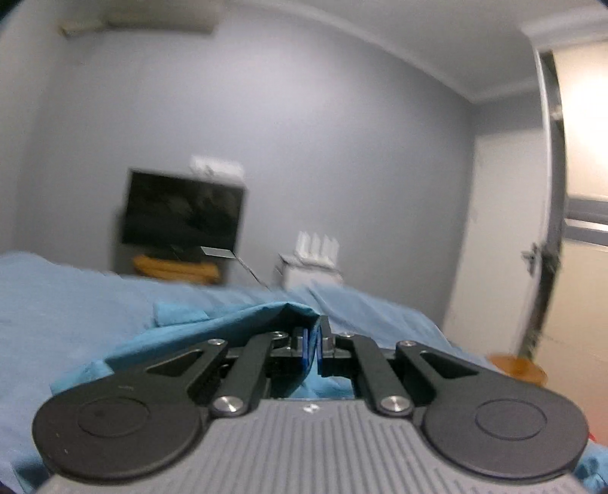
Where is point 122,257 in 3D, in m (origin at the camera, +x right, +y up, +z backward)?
(-1.214, -0.011, -1.536)

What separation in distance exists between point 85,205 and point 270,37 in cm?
174.8

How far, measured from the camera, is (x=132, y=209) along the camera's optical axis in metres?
1.396

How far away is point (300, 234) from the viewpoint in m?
1.976

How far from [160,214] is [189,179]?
0.875 ft

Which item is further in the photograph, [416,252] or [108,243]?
[416,252]

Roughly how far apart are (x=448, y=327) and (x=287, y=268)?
1816 millimetres

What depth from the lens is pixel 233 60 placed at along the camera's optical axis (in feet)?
5.230

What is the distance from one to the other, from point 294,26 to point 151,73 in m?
1.132

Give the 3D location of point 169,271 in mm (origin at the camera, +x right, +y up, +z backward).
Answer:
(-756, -85, -1380)

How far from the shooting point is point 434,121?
2281 millimetres

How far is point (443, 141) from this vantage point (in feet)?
7.698

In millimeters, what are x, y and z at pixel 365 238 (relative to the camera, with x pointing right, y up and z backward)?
(411, 128, -2176)

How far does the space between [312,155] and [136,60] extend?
148.2cm

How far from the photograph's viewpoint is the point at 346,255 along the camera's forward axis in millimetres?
2134

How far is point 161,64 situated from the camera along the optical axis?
1406mm

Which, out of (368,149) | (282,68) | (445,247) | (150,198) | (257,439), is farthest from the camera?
(445,247)

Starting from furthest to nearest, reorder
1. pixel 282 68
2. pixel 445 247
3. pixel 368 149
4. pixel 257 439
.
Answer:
pixel 445 247, pixel 368 149, pixel 282 68, pixel 257 439

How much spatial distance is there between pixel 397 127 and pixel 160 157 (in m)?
1.830

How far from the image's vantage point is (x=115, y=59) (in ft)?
4.115

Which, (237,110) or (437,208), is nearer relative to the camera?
(237,110)

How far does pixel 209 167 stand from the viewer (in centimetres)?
167.8
